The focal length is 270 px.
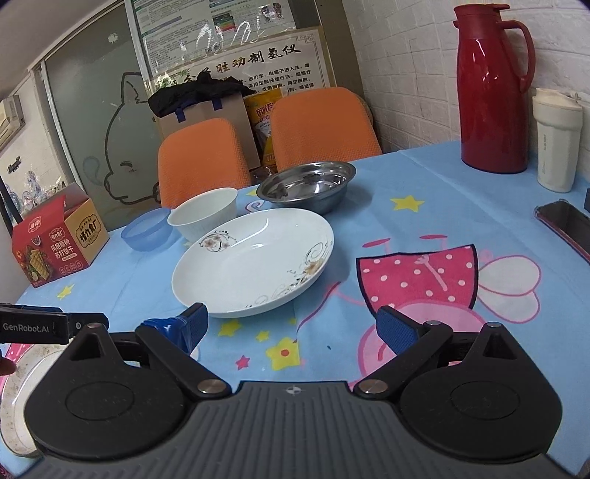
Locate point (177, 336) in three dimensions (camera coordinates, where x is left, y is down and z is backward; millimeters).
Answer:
(46, 38, -95)

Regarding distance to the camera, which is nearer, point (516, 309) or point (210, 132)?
point (516, 309)

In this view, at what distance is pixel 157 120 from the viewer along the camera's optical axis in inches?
48.67

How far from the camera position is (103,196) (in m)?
1.485

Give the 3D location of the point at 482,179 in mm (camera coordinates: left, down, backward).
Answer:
(-297, -94, -355)

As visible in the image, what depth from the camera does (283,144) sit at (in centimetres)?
92.9

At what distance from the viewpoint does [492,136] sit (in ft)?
1.126

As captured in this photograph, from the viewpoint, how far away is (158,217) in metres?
0.463

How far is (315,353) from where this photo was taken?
0.195 m

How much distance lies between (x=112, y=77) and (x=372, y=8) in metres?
1.398

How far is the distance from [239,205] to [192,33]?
122.0cm

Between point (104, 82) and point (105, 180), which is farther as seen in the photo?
point (105, 180)

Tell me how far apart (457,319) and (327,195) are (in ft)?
0.706

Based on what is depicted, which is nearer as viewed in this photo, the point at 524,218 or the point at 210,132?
the point at 524,218

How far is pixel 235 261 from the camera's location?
1.081 feet

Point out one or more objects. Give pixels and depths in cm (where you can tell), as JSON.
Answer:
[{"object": "blue plastic bowl", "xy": [147, 229]}, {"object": "red biscuit box", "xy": [55, 243]}, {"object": "worn enamel dish", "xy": [18, 397]}, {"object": "white flowered plate", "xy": [250, 261], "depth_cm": 32.4}, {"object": "white cup", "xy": [556, 139]}, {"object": "phone", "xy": [564, 224]}]

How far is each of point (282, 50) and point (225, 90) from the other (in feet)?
1.254

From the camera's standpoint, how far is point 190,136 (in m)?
0.908
